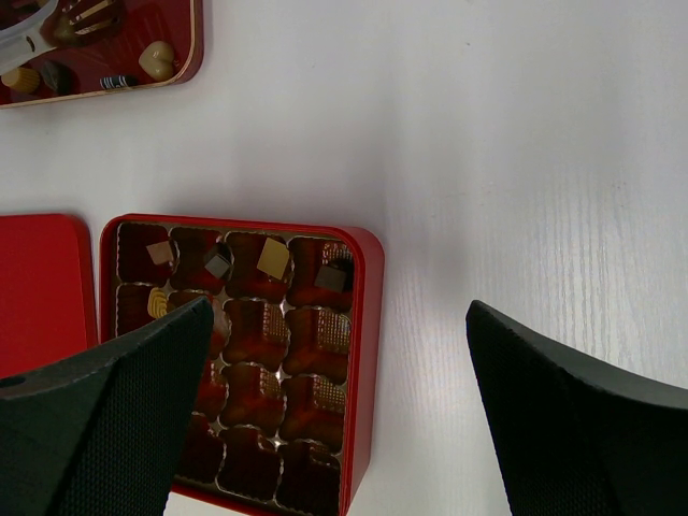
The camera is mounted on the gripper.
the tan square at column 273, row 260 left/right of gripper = Left.
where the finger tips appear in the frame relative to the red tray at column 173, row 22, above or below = Below.
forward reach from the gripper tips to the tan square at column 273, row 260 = 4 inches.
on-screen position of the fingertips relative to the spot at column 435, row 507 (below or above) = Above.
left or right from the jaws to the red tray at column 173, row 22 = Left.
